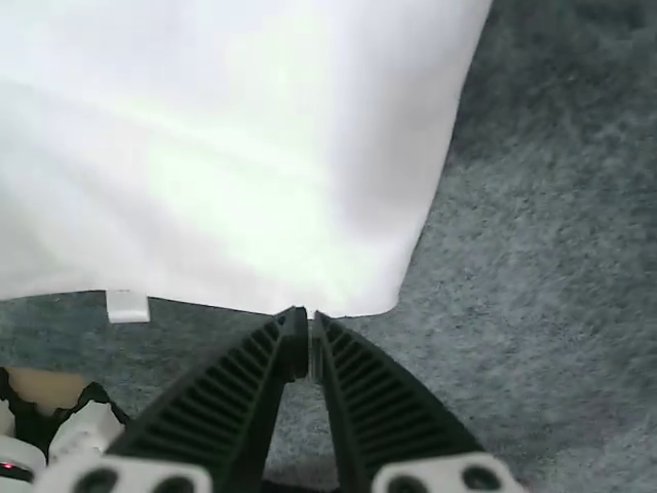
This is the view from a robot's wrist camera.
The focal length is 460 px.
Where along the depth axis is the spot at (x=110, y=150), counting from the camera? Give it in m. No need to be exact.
0.16
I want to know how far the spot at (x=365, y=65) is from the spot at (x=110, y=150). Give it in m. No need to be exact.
0.09
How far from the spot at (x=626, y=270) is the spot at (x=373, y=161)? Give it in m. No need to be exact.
0.12
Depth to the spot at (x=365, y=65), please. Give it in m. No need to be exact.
0.15
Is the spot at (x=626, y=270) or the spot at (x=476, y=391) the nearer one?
spot at (x=626, y=270)
